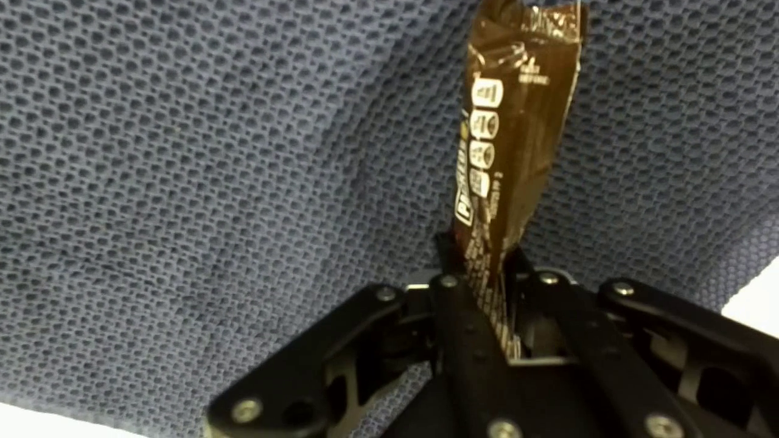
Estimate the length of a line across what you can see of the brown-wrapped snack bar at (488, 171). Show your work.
Physical size ≈ 2.6 cm
Endpoints: (456, 166), (546, 181)
Apparent size = √((546 - 456)² + (181 - 166)²) = 91 px
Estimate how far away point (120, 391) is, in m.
0.20
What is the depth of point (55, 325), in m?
0.18
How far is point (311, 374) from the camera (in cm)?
9.0
